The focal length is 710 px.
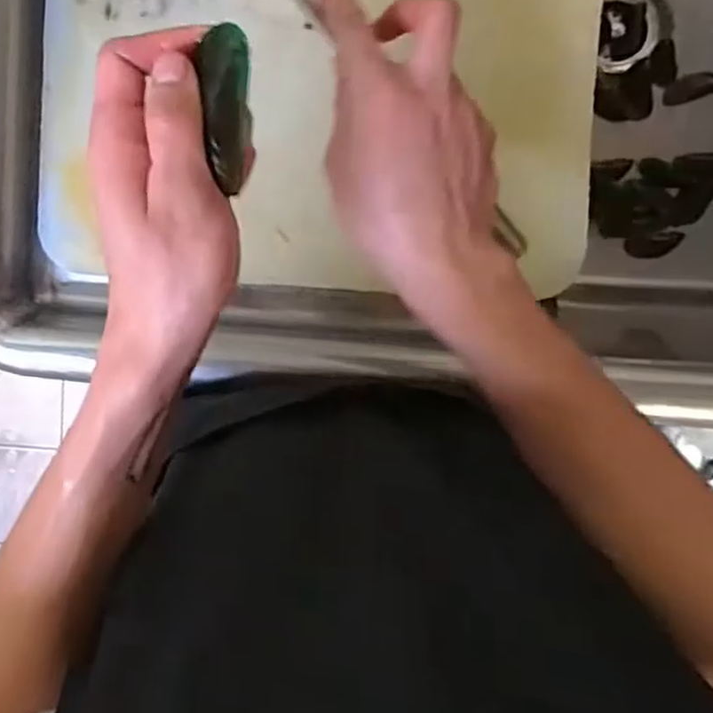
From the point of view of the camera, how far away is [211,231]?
27.2 cm

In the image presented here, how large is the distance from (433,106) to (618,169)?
1.968 feet

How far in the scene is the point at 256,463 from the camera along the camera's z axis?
382 mm

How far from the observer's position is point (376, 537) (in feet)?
1.022

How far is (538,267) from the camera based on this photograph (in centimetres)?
54.4

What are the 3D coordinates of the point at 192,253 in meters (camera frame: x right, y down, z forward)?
(-0.065, -0.040, 0.271)

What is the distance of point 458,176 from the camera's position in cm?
35.6

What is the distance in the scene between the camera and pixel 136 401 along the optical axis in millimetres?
298

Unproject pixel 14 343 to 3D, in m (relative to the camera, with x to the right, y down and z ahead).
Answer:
(-0.237, -0.008, 0.469)

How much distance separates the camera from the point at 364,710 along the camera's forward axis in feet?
0.796

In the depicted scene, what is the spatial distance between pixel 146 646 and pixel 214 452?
0.460 ft

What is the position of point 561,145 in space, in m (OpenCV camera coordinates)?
(0.141, -0.152, 0.516)

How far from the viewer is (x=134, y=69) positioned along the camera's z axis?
0.896 feet

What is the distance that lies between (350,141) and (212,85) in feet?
0.332

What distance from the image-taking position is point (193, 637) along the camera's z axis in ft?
0.879

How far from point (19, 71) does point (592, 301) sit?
69.8cm
